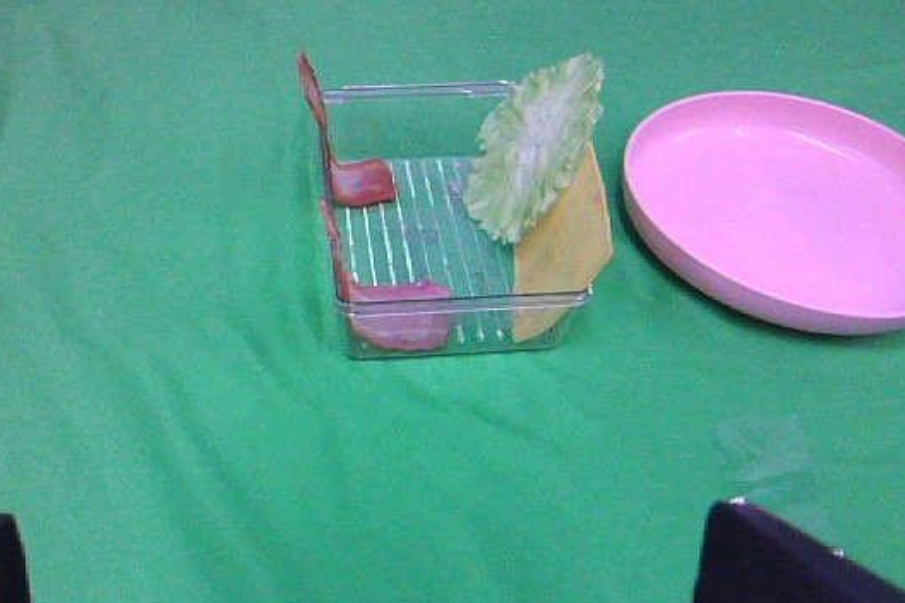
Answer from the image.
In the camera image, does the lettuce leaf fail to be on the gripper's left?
yes
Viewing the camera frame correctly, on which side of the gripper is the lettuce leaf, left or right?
right
